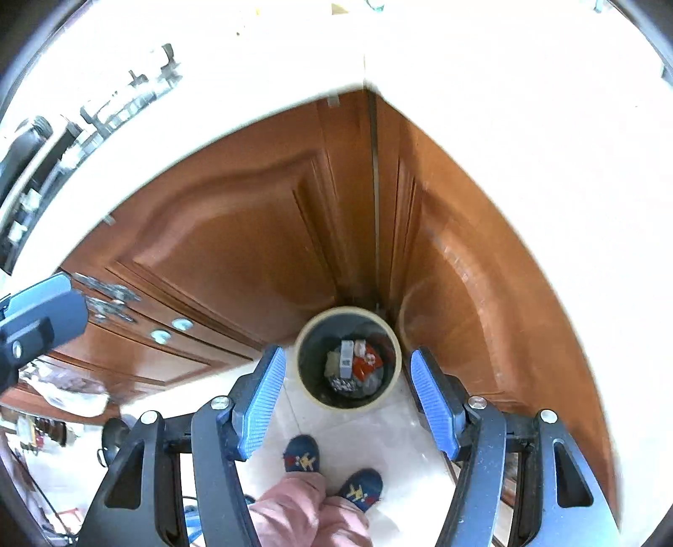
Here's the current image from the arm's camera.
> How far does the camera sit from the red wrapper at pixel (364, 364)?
662 mm
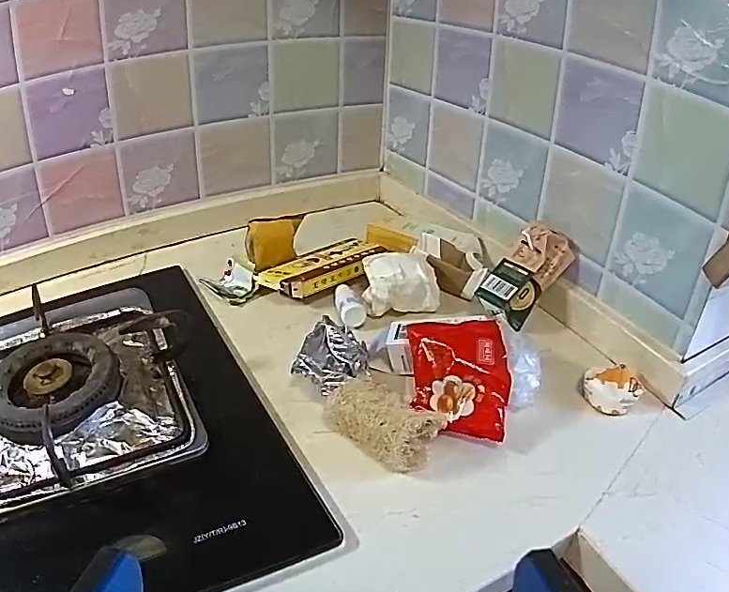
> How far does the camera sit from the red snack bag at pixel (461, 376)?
458 mm
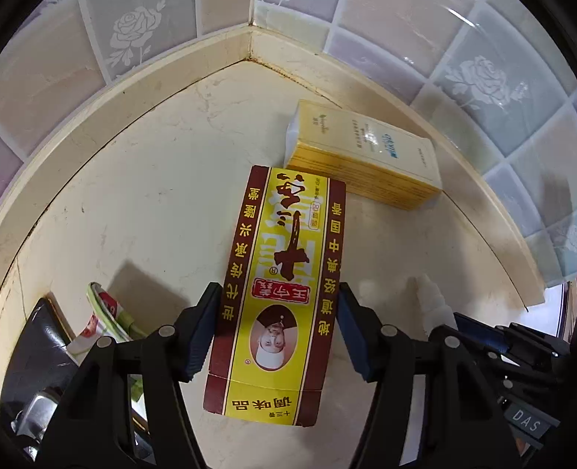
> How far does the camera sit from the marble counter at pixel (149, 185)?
158 mm
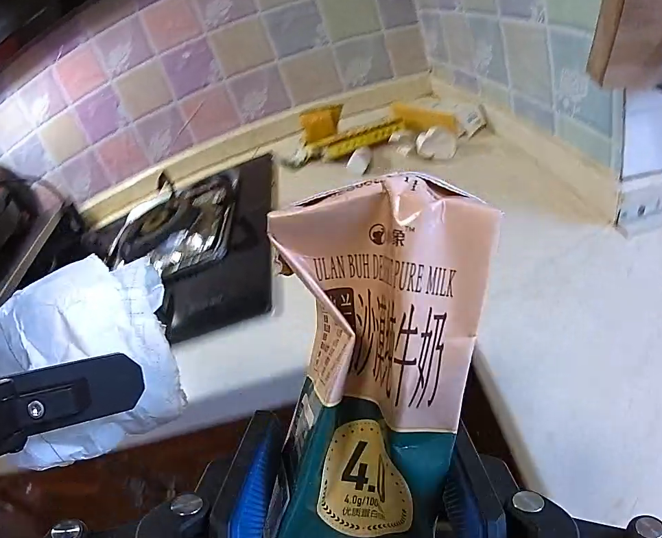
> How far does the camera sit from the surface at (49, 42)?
589 mm
